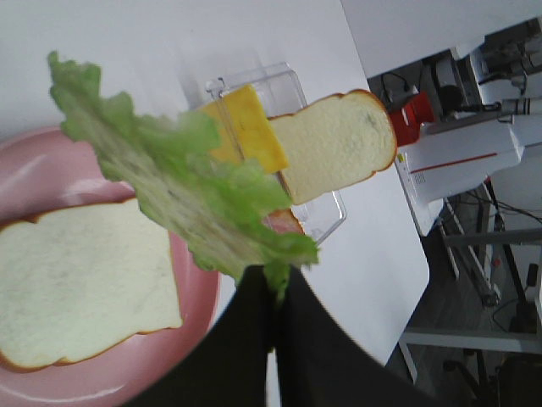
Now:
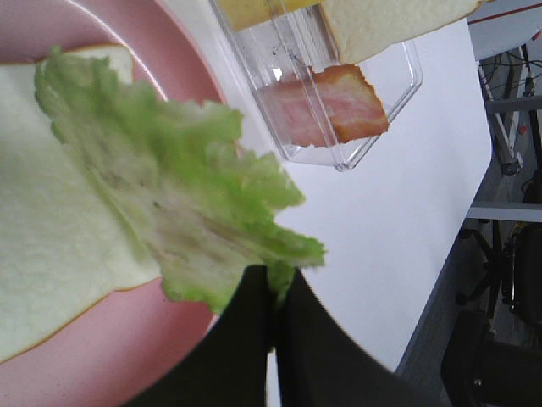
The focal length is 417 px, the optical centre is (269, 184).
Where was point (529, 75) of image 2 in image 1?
[498, 213]
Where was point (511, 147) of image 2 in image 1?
[488, 279]
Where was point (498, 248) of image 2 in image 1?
[484, 383]
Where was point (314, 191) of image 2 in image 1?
hidden
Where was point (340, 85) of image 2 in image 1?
[281, 217]
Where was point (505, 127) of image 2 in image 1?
[479, 259]
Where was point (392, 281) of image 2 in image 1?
hidden
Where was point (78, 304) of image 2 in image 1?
[123, 332]
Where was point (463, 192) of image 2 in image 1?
[402, 304]
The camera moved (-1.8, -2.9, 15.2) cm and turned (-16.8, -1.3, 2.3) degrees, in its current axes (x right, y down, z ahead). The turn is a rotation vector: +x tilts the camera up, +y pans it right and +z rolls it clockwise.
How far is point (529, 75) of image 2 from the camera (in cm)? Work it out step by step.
Same point in image 1: (498, 213)
Lens distortion: small
Corrected for the turn = (498, 213) rotated by (16.8, 1.3, -2.3) degrees = (515, 79)
Shift in x = 515 − 529 = -14 px
Pixels from centre = 515 − 269 = 246 px
Depth = (focal length × move right − pixels from centre × move ahead) / shift = (417 × (-1.8) − 246 × 15.2) / (-14) = (-750.6 − 3739.2) / (-14) = -4489.8 / (-14) = 320.7 cm
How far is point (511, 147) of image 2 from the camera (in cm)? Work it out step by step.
Same point in image 1: (488, 279)
Lens distortion: small
Corrected for the turn = (488, 279) rotated by (16.8, 1.3, -2.3) degrees = (497, 147)
Shift in x = 497 − 511 = -14 px
Pixels from centre = 497 − 269 = 228 px
Depth = (focal length × move right − pixels from centre × move ahead) / shift = (417 × (-1.8) − 228 × 15.2) / (-14) = (-750.6 − 3465.6) / (-14) = -4216.2 / (-14) = 301.2 cm
